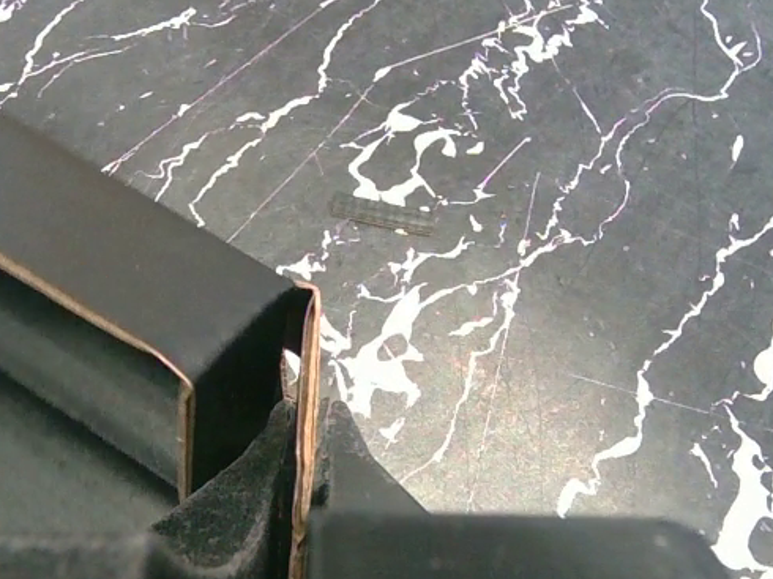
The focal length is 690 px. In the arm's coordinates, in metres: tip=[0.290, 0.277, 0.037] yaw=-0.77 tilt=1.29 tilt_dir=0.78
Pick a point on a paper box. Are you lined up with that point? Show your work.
Paper box: at (40, 218)
Where the gripper would land if lowered straight down: (310, 416)
Offset right in the image ≈ -0.041 m
Offset up in the image ≈ 0.012 m
Image right, in the arm's axes = (cos(yaw), sin(yaw)) = (cos(-0.77), sin(-0.77)) = (0.718, -0.696)
Image up, in the arm's axes = (-sin(yaw), cos(yaw)) = (0.696, 0.718)
Move = offset right × image right + offset up × image up = -0.041 × (0.718, -0.696) + 0.012 × (0.696, 0.718) = (-0.021, 0.037) m
Goal = tip + move = (0.290, 0.277) + (-0.021, 0.037) = (0.269, 0.314) m
Distance to move = √((-0.021)² + 0.037²) = 0.043 m
Lined up (within 0.02 m)? 0.043 ≥ 0.02, so no
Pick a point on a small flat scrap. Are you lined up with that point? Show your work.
Small flat scrap: at (380, 215)
Where the gripper would land if lowered straight down: (310, 416)
Offset right in the image ≈ 0.019 m
Offset up in the image ≈ 0.066 m
Image right, in the arm's axes = (cos(yaw), sin(yaw)) = (cos(-0.77), sin(-0.77)) = (0.718, -0.696)
Image up, in the arm's axes = (-sin(yaw), cos(yaw)) = (0.696, 0.718)
Move = offset right × image right + offset up × image up = 0.019 × (0.718, -0.696) + 0.066 × (0.696, 0.718) = (0.060, 0.034) m
Goal = tip + move = (0.290, 0.277) + (0.060, 0.034) = (0.350, 0.311) m
Distance to move = √(0.060² + 0.034²) = 0.069 m
Lined up (within 0.02 m)? 0.069 ≥ 0.02, so no
